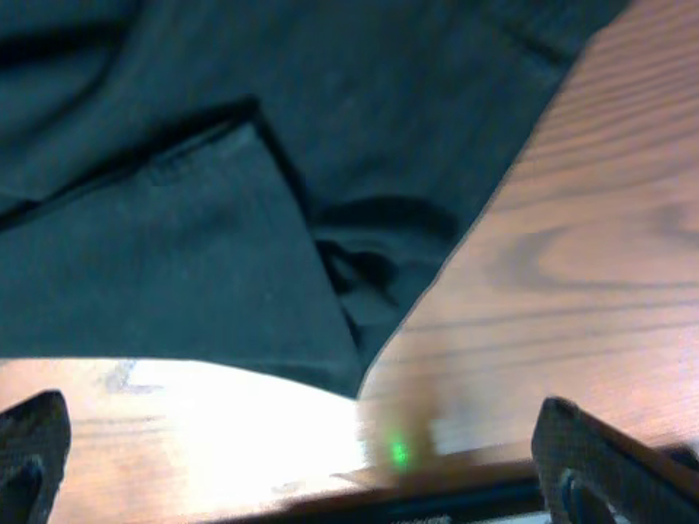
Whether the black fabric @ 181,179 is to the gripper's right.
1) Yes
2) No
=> 2
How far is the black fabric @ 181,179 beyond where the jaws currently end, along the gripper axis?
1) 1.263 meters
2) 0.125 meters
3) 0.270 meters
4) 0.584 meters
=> 2
